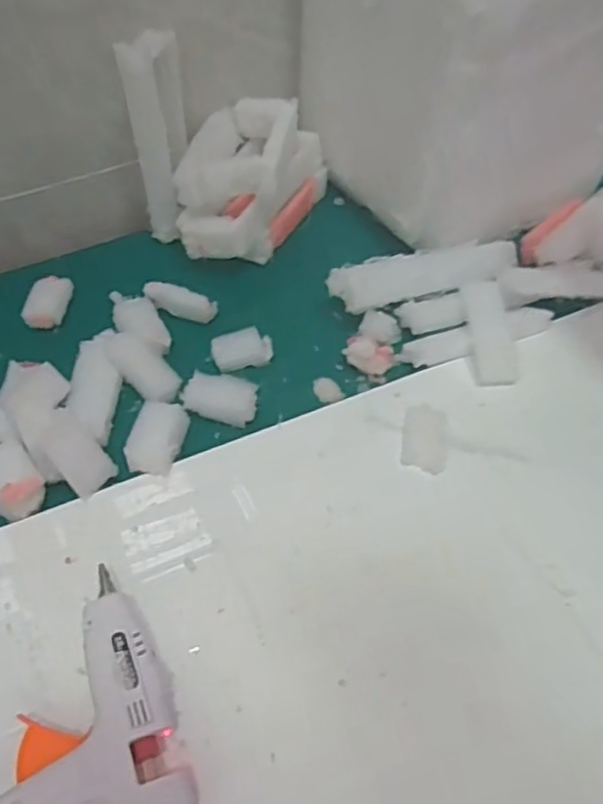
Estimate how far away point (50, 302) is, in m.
0.576
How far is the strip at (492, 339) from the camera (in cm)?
51.7
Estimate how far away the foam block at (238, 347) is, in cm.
53.9
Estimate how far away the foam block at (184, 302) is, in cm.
57.0
